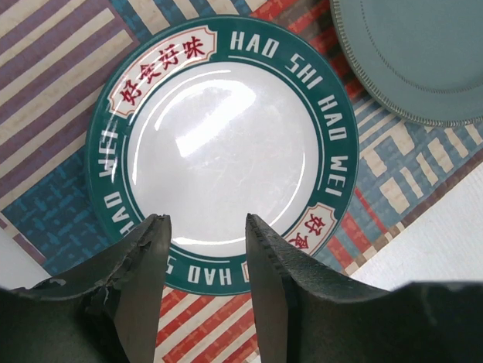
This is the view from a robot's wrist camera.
Query: So, are my fingers currently right of the teal plate at x=437, y=46? (Y/N)
Result: N
Query: Which way in the image, up or down, should the robot move the teal plate at x=437, y=46 to put it at the lettered plate at x=222, y=138?
Result: down
Query: If the robot picked up the teal plate at x=437, y=46, which horizontal direction would it need to carry it to reach the lettered plate at x=222, y=138?
Result: left
Query: Does pushing the gripper 300 mm ahead make its fingertips undershoot the teal plate at x=437, y=46? (Y/N)
Result: N
